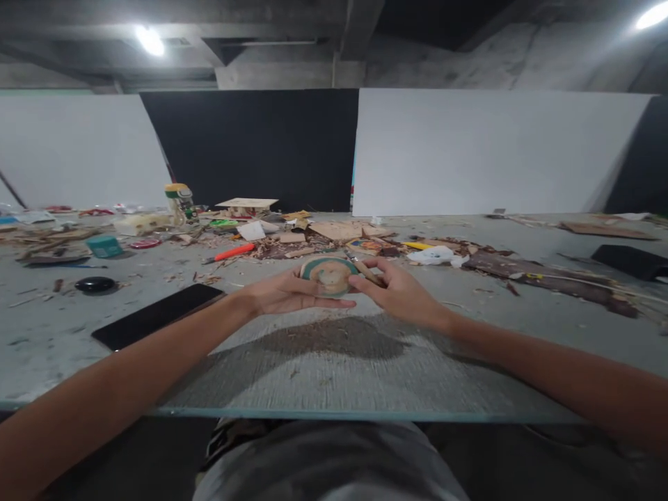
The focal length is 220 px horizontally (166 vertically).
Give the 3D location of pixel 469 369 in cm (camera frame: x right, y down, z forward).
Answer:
(15.4, 18.1, 26.6)

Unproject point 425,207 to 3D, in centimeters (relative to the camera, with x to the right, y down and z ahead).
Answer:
(41.4, -26.3, 103.4)

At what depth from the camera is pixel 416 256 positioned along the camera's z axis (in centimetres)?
55.8

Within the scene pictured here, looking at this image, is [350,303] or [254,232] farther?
[254,232]

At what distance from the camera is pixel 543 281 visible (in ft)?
1.52

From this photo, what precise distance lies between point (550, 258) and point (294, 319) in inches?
25.79

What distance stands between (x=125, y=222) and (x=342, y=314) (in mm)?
837

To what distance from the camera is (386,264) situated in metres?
0.29

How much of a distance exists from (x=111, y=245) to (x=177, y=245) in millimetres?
146

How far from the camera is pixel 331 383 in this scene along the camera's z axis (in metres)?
0.24

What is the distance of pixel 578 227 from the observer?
85.6 cm

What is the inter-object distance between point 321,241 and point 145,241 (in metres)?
0.54

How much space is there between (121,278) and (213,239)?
27.5 cm

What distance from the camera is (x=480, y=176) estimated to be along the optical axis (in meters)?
1.02

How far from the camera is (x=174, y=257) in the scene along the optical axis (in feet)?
1.78

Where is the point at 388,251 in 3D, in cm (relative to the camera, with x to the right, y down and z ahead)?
(13.6, 0.3, 56.6)

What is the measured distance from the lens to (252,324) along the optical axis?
31.8 cm

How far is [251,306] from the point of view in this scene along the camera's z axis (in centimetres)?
26.2

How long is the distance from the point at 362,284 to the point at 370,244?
0.34 m
